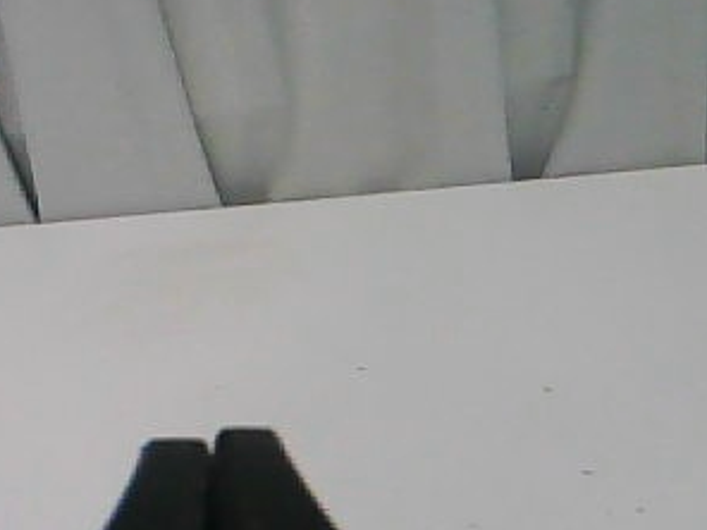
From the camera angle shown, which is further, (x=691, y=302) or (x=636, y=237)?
(x=636, y=237)

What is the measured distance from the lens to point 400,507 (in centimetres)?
48.4

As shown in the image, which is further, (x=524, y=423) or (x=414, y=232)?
(x=414, y=232)

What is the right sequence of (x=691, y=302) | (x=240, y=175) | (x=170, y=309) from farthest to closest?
(x=240, y=175)
(x=170, y=309)
(x=691, y=302)

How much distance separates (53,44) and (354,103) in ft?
0.60

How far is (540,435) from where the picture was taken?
0.53m

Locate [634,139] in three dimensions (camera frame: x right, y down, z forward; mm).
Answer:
(155, -70, 674)

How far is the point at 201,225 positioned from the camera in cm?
76.1

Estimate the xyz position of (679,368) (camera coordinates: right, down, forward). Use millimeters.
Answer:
(149, 48, 560)

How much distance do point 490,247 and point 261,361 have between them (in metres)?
0.16

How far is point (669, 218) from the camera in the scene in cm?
69.4

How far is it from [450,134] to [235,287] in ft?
0.50

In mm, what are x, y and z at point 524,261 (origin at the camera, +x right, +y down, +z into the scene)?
(94, -2, 667)

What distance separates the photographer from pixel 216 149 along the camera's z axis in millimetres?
713

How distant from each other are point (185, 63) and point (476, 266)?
0.21 metres

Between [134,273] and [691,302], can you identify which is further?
[134,273]

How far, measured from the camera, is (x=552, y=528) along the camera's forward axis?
469 millimetres

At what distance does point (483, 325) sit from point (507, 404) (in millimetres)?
71

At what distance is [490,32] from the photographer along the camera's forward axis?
0.65 metres

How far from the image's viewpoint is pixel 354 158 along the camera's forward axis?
695 millimetres

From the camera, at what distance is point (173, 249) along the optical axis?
0.73 m

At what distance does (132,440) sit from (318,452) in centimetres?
8.9

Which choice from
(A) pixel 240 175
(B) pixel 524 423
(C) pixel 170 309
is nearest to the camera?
(B) pixel 524 423
